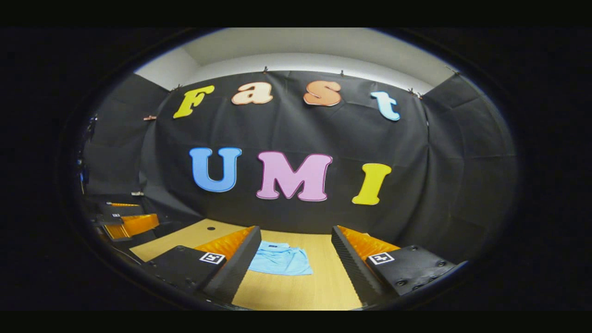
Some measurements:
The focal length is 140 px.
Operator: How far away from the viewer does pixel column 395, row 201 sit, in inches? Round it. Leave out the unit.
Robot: 28
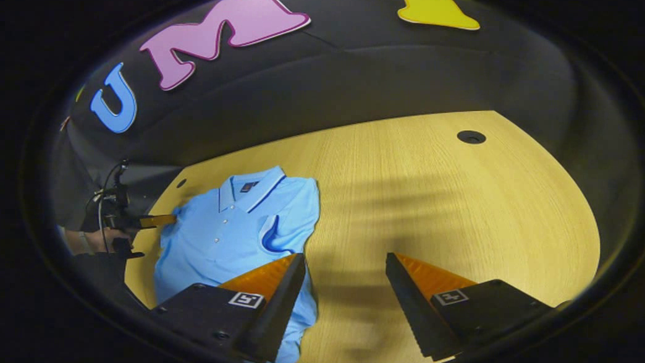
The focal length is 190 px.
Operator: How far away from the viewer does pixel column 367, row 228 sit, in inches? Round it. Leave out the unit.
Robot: 9
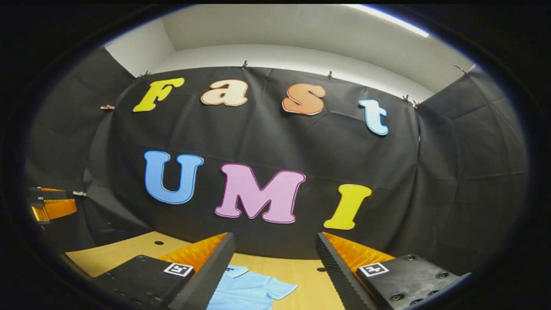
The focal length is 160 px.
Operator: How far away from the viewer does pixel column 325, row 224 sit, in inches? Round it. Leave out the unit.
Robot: 26
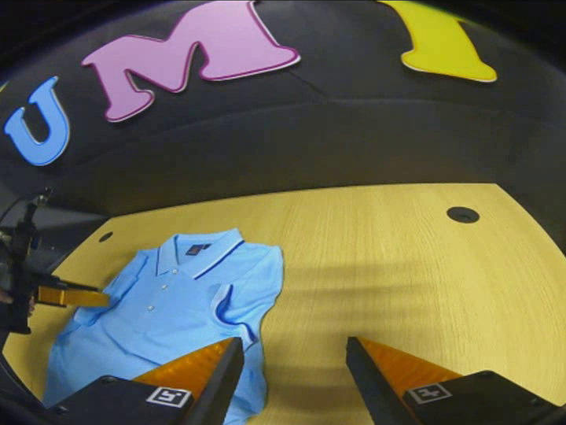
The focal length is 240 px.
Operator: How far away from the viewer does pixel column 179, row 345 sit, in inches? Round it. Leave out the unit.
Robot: 9
